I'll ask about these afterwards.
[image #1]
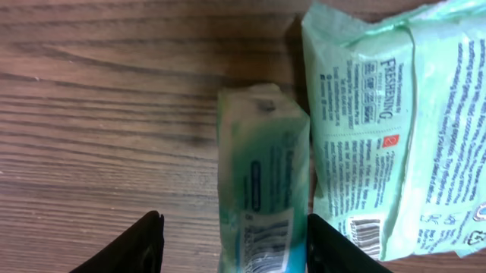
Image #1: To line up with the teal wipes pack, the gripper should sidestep right.
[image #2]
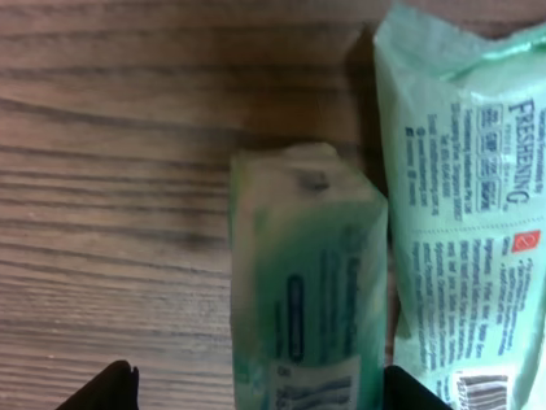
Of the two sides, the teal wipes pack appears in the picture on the right.
